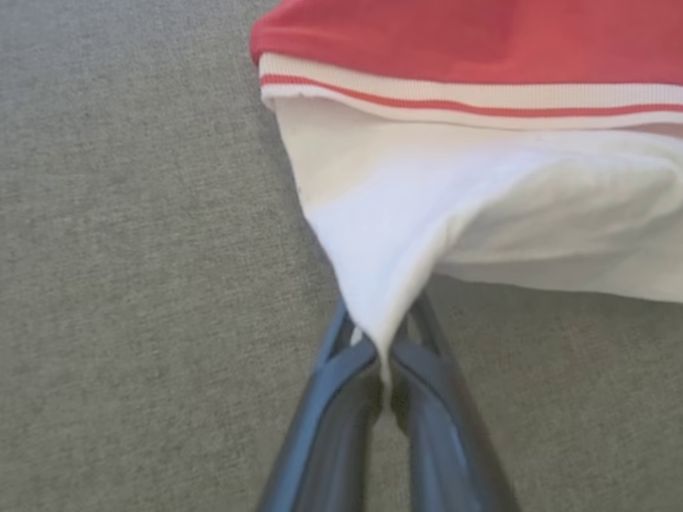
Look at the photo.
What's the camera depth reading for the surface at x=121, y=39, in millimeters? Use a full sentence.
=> In this image, the depth of the surface at x=121, y=39 is roughly 162 millimetres.
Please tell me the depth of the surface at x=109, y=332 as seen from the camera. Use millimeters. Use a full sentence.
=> The image puts the surface at x=109, y=332 at a depth of 129 millimetres.
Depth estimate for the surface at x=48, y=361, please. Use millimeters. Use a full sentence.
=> The estimated depth of the surface at x=48, y=361 from the camera is 125 millimetres.
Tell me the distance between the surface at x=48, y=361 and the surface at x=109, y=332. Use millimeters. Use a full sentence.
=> The Euclidean distance from the surface at x=48, y=361 to the surface at x=109, y=332 measures 15 millimetres.
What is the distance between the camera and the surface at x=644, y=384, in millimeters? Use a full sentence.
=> The surface at x=644, y=384 lies at roughly 142 millimetres from the camera.
